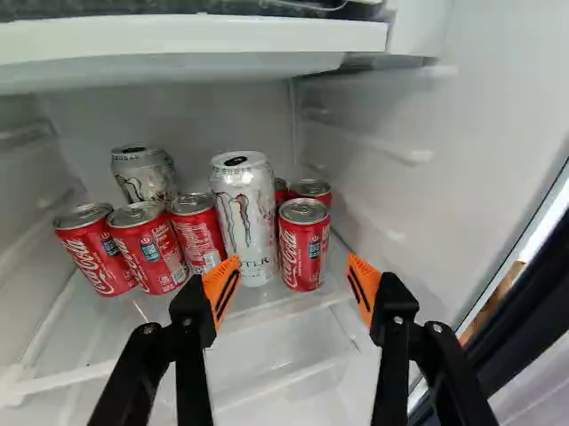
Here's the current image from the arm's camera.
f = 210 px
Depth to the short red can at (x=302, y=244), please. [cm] Estimated at 22.0 centimeters.
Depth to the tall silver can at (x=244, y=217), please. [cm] Estimated at 21.4 centimeters.
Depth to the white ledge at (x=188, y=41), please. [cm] Estimated at 10.9 centimeters.
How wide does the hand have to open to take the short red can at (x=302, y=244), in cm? Approximately 5.3 centimeters.
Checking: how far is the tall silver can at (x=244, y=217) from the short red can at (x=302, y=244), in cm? I get 6.6 centimeters.
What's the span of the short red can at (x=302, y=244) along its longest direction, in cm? Estimated 11.3 centimeters.
